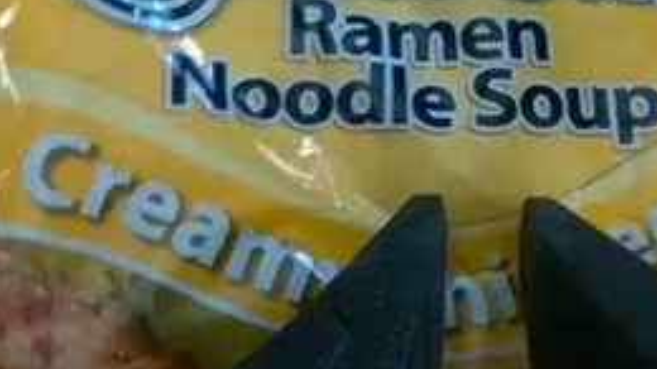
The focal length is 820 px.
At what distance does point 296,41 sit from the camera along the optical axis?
0.111 m

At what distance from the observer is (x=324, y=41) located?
0.364 feet

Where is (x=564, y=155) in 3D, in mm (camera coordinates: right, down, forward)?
(32, -4, 110)

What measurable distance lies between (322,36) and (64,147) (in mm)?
36

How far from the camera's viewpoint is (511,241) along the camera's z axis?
0.359 feet

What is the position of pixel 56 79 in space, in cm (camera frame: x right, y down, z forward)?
(-3.5, -1.4, 10.8)

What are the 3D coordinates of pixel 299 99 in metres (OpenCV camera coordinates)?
(-0.004, -0.011, 0.110)

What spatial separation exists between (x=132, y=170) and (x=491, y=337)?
0.167 ft

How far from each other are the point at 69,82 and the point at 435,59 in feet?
0.158

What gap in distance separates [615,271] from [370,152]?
39 millimetres

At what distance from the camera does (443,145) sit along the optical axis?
110 millimetres

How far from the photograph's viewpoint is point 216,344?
0.107m

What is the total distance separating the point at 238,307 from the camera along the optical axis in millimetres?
107

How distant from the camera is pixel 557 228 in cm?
9.3

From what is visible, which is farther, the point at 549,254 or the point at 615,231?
the point at 615,231

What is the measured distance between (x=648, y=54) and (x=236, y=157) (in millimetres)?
59

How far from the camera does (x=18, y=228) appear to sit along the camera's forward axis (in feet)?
0.352

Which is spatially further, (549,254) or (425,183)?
(425,183)

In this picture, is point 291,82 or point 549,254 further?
point 291,82

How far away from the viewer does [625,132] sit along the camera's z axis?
110 millimetres

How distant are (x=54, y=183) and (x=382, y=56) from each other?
0.149 feet
